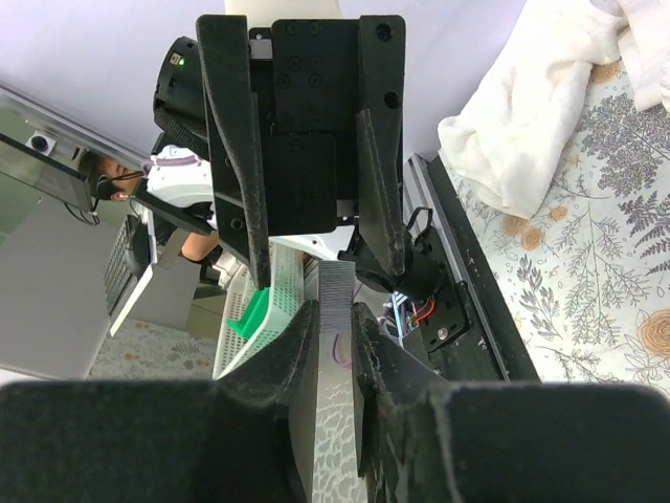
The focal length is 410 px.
**Do you think pixel 451,257 or pixel 66,287 is closer to the camera?**
pixel 451,257

**How much is the distance from pixel 43,214 to pixel 400,323? Use cm.**
169.1 centimeters

**How far from the camera would you say pixel 43,214 is? Use cm.**
165.8 centimeters

**How far is it from pixel 268,62 over to pixel 317,66? Use cm.**
2.2 centimeters

**Now determine: pixel 400,323 or pixel 268,62, which is farther from the camera?**
pixel 400,323

**Which object, pixel 317,66 or pixel 379,202, has more distance to the camera?**
pixel 317,66

**Using depth, how far is pixel 66,287 from pixel 451,257? Use cm.**
154.3 centimeters

